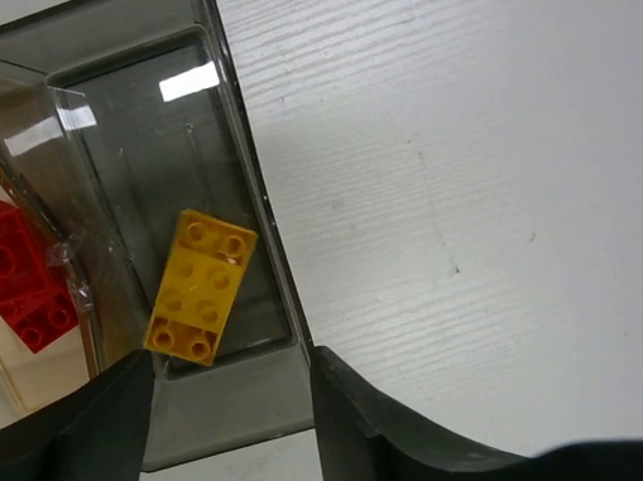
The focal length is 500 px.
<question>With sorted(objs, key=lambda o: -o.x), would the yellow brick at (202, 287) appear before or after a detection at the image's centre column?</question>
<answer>After.</answer>
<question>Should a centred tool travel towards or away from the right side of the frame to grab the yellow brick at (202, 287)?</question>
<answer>Away from.</answer>
